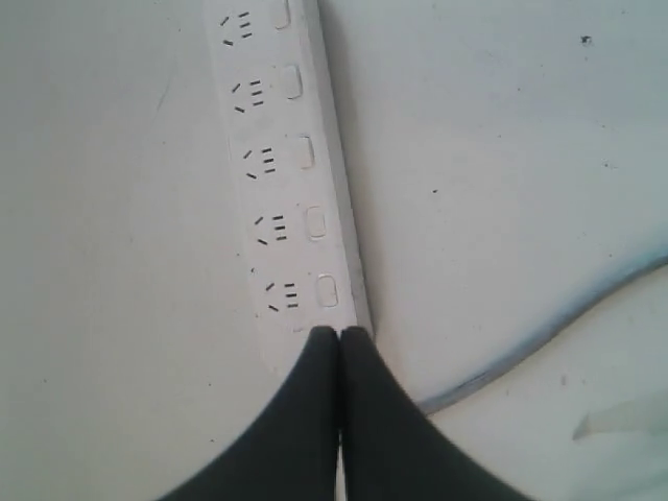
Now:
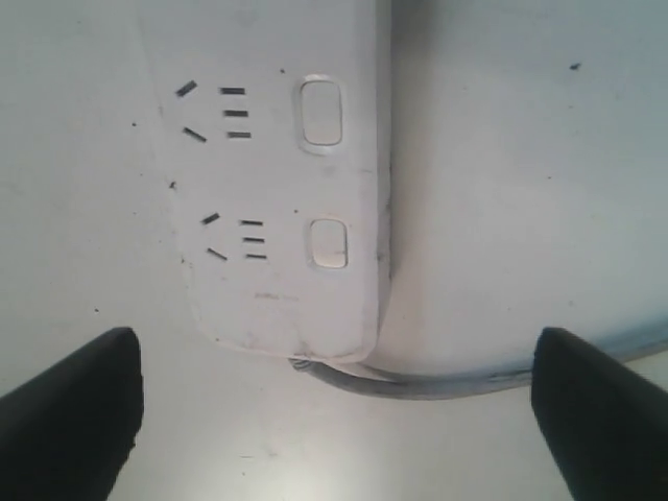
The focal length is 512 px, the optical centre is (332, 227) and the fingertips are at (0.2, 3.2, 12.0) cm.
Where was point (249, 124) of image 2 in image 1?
[286, 232]
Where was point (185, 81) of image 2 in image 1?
[258, 217]
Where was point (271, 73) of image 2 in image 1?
[293, 206]
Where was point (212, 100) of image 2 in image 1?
[269, 223]
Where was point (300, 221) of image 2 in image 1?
[312, 280]
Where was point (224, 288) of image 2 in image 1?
[277, 330]
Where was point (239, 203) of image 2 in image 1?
[283, 274]
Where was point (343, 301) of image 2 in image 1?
[339, 327]
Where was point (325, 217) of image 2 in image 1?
[324, 275]
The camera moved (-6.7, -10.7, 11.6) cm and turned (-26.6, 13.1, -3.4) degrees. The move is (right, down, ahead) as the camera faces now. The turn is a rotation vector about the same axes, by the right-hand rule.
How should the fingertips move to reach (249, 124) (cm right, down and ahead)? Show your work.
In image 1: (286, 232)
Lens distortion: small
Corrected for the turn = (286, 232) rotated by (26.6, -13.1, 3.4) degrees = (156, -38)
Shift in y = -38 - 124 = -162 px
Pixels from centre = -38 - 227 = -265 px
Depth = (focal length × move down - pixels from centre × move ahead) / shift = (512 × (-10.7) - (-265) × 11.6) / (-162) = (-5478.4 - (-3074)) / (-162) = -2404.4 / (-162) = 14.8 cm
Right of the camera = (x - centre x) × depth / focal length = (249 - 332) × 14.8 / 512 = -2.4 cm
Down from the camera = (y - centre y) × depth / focal length = (124 - 227) × 14.8 / 512 = -3.0 cm
Offset = (right, down, depth) - fingertips = (-2.4, -3.0, 14.8) - (0.2, 3.2, 12.0) = (-2.6, -6.2, 2.8) cm
Would the fingertips close on that exact spot? no
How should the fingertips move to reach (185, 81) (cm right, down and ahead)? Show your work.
In image 1: (258, 217)
Lens distortion: small
Corrected for the turn = (258, 217) rotated by (26.6, -13.1, 3.4) degrees = (119, -63)
Shift in y = -63 - 81 = -144 px
Pixels from centre = -63 - 227 = -290 px
Depth = (focal length × move down - pixels from centre × move ahead) / shift = (512 × (-10.7) - (-290) × 11.6) / (-144) = (-5478.4 - (-3364)) / (-144) = -2114.4 / (-144) = 14.7 cm
Right of the camera = (x - centre x) × depth / focal length = (185 - 332) × 14.7 / 512 = -4.2 cm
Down from the camera = (y - centre y) × depth / focal length = (81 - 227) × 14.7 / 512 = -4.2 cm
Offset = (right, down, depth) - fingertips = (-4.2, -4.2, 14.7) - (0.2, 3.2, 12.0) = (-4.4, -7.4, 2.7) cm
Would the fingertips close on that exact spot? no
